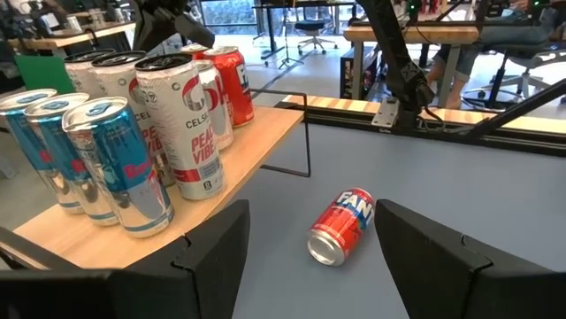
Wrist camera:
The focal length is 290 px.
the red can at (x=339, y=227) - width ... 6 centimeters.
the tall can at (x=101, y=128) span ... 13 centimeters.
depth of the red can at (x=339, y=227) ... 39 centimeters.
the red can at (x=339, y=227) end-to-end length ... 13 centimeters.
